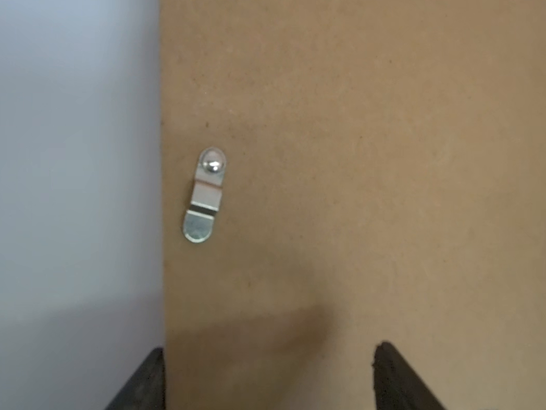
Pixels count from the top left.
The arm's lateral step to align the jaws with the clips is 1.7 cm left.
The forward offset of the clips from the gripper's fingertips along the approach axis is 2.1 cm.
